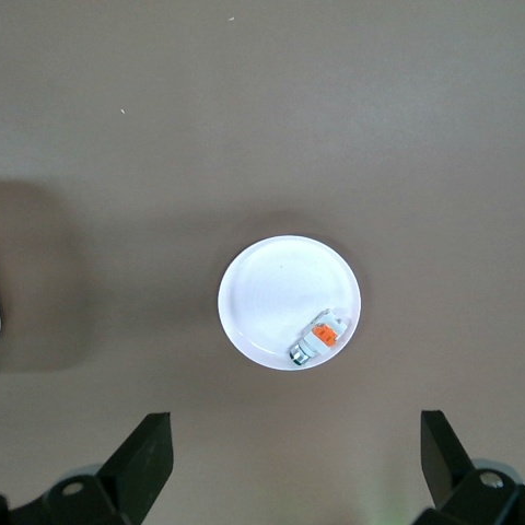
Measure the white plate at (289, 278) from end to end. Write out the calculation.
Physical span ≈ 18.4 cm
Edge pixels: (219, 303), (360, 303)
Span in pixels = 360 - 219 = 141 px
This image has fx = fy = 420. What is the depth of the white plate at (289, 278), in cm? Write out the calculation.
Distance from the camera = focal length · physical span / span in pixels = 420 · 18.4 / 141 = 54.8 cm
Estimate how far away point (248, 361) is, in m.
0.58
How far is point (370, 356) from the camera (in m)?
0.59
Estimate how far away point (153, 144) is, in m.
0.51
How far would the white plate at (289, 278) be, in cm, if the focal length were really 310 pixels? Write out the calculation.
Distance from the camera = focal length · physical span / span in pixels = 310 · 18.4 / 141 = 40.5 cm
